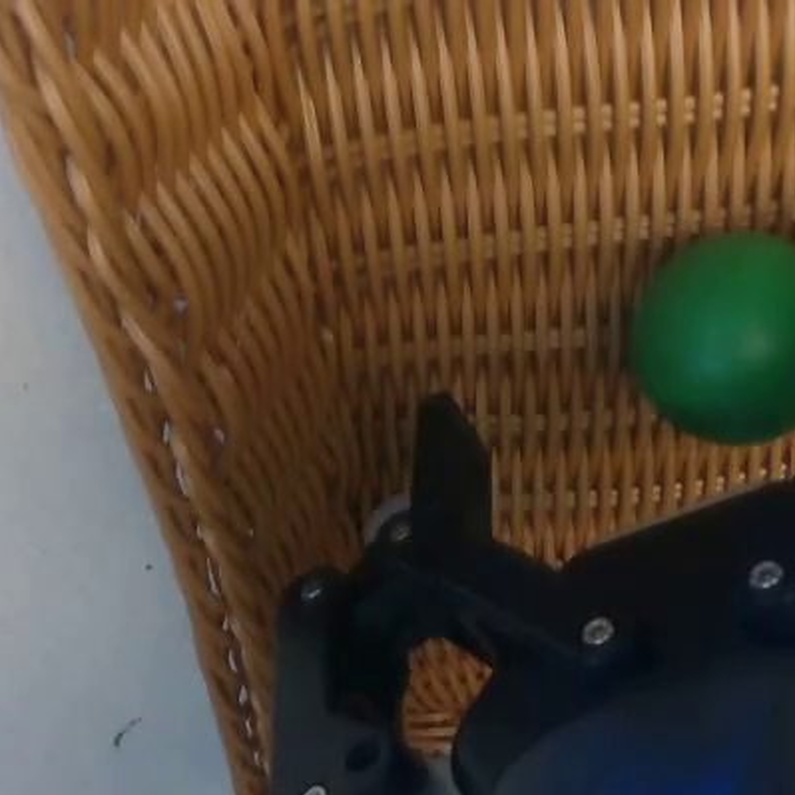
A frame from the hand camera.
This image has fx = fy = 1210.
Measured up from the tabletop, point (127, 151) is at 48 mm.
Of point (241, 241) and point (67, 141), point (67, 141) is higher.
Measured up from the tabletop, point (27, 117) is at 57 mm.
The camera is 235 mm above the tabletop.
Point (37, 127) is 57 mm above the tabletop.
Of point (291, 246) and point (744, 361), point (744, 361) is higher.
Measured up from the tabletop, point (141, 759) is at 0 mm.
